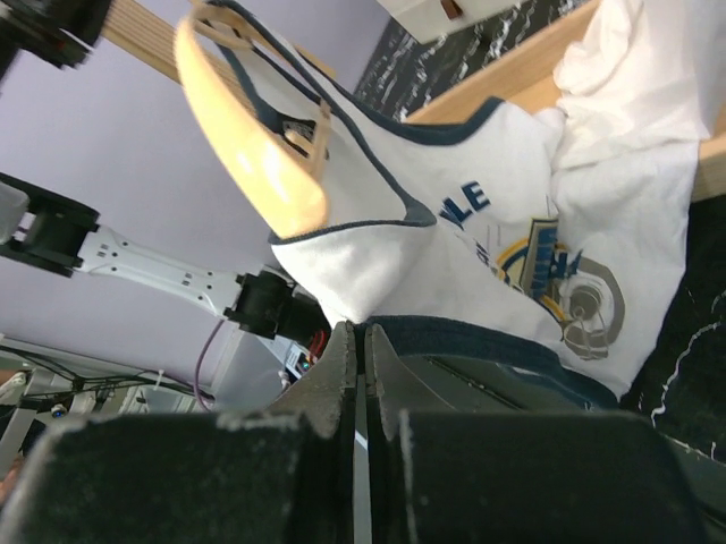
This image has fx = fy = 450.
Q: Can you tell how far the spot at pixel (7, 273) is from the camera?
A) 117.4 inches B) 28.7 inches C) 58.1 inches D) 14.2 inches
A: B) 28.7 inches
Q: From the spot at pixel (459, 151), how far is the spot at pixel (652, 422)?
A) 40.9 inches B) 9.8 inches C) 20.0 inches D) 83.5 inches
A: B) 9.8 inches
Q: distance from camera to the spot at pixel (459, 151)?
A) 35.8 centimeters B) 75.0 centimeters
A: A) 35.8 centimeters
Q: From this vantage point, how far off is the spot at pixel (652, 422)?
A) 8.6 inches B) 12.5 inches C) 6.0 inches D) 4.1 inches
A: B) 12.5 inches
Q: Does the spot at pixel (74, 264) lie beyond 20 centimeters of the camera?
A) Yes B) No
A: A) Yes
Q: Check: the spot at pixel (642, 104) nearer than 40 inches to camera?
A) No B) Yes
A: B) Yes
